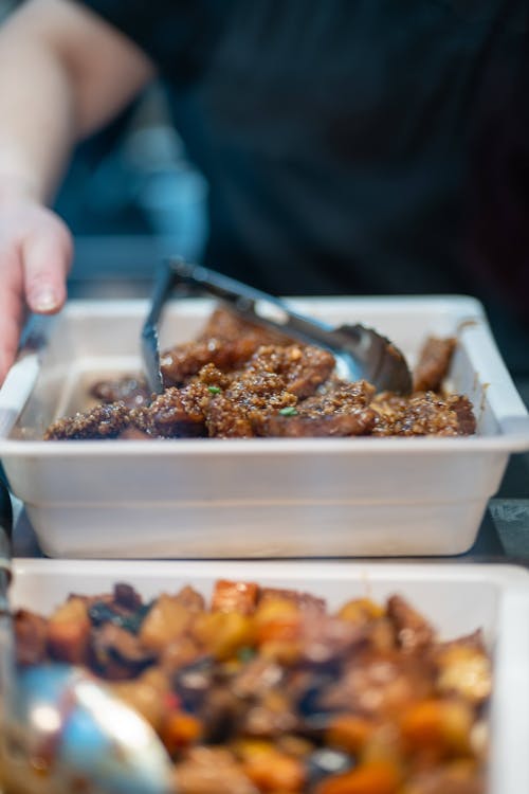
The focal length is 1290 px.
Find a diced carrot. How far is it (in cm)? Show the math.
Pixel: (437, 725)
Endpoints: (400, 725), (471, 726)
Size in the image = √((471 - 400)² + (726 - 725)²) = 71 px
Physical size ≈ 2.7 cm
Distance from the camera = focal length × physical size / size in the image = 1290 × 2.7 / 71 = 49.1 cm
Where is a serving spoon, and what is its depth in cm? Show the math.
Pixel: (277, 316)
Endpoints: (152, 294), (406, 364)
Size in the image = √((406 - 152)² + (364 - 294)²) = 263 px
Physical size ≈ 15.0 cm
Distance from the camera = focal length × physical size / size in the image = 1290 × 15.0 / 263 = 73.6 cm
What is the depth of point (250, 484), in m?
0.598
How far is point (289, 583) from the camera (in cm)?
58.5
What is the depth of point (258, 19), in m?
0.938
